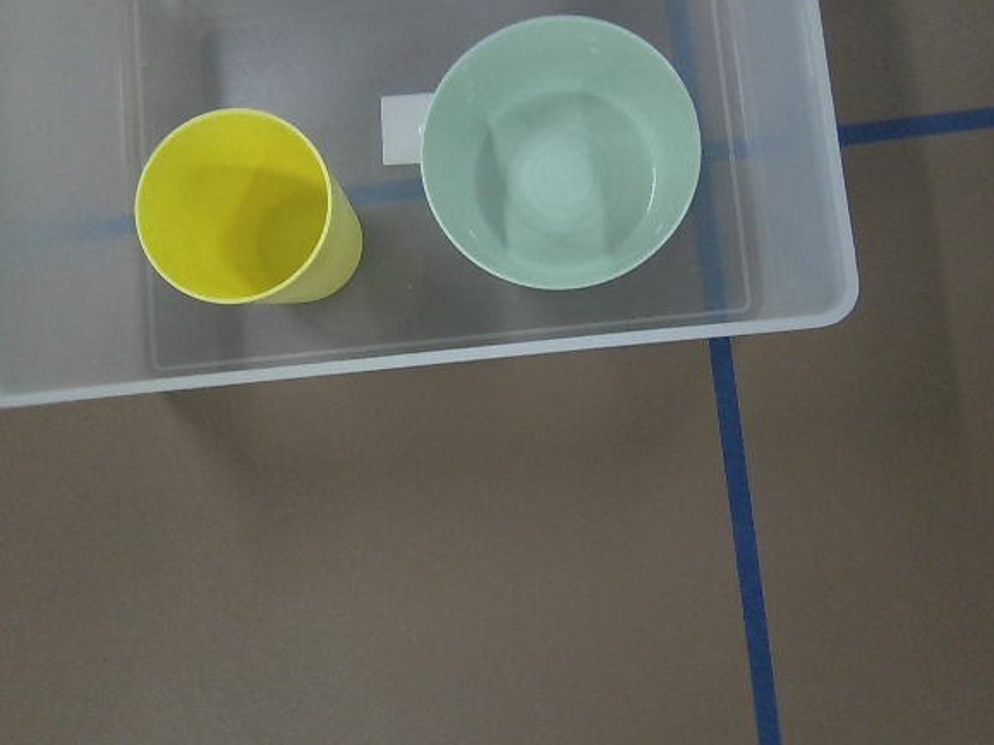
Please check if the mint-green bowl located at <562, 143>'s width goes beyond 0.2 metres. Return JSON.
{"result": false}
